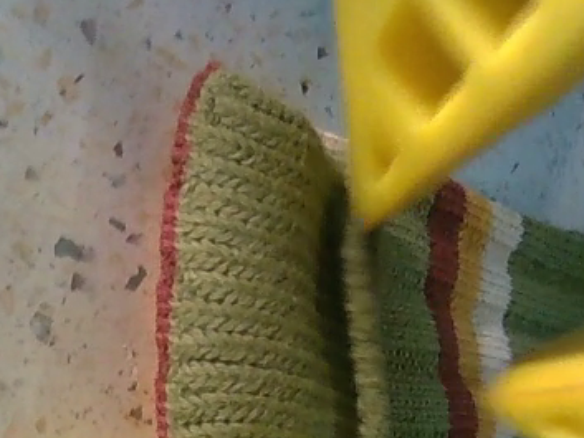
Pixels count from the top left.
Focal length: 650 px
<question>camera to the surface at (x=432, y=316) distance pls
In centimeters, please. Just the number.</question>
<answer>12</answer>
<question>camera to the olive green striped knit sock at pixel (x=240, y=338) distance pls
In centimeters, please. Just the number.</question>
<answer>8</answer>
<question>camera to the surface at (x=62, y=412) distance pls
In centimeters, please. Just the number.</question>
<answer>8</answer>
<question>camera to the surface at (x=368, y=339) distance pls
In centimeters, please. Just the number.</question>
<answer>10</answer>
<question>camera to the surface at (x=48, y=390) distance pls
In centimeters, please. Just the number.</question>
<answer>8</answer>
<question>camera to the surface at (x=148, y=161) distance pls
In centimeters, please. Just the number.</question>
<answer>10</answer>
